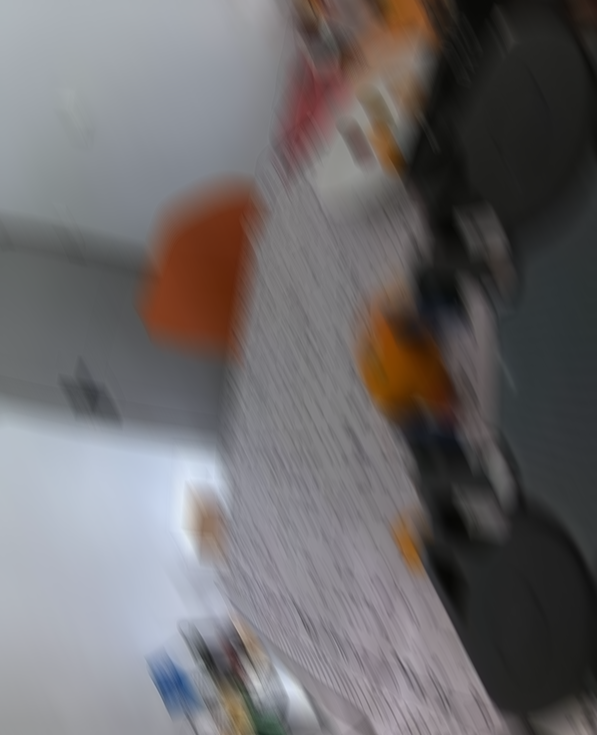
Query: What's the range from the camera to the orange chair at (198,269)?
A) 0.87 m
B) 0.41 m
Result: A) 0.87 m
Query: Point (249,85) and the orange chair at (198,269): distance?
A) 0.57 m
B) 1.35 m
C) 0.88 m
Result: A) 0.57 m
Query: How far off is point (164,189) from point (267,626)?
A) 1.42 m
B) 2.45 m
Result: A) 1.42 m
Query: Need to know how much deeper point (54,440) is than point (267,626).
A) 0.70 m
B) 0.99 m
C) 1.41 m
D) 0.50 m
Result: B) 0.99 m
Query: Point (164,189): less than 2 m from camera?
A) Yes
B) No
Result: A) Yes
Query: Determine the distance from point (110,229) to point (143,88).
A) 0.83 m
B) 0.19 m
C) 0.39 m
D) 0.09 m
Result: A) 0.83 m
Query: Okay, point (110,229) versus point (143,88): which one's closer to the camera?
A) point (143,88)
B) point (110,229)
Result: A) point (143,88)
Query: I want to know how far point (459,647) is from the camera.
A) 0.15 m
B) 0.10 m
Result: A) 0.15 m
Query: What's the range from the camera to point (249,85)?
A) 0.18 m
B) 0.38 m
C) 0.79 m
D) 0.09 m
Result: C) 0.79 m
